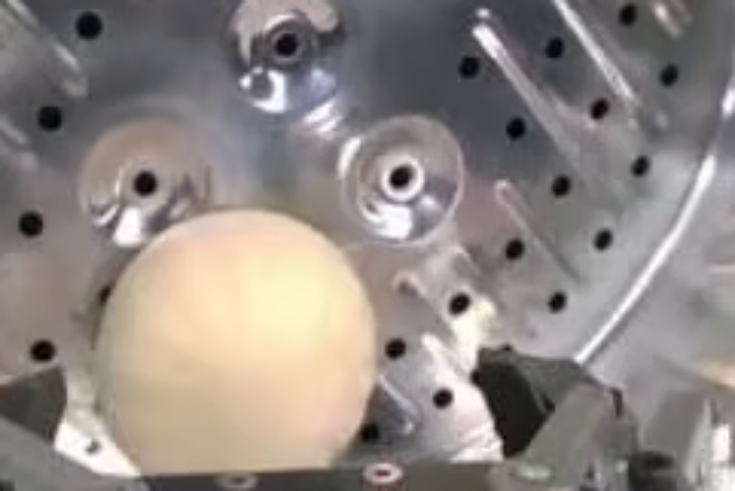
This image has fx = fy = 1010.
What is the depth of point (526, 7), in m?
0.275
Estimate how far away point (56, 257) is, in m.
0.259
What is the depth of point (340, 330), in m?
0.244
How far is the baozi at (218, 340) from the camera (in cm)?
25.1
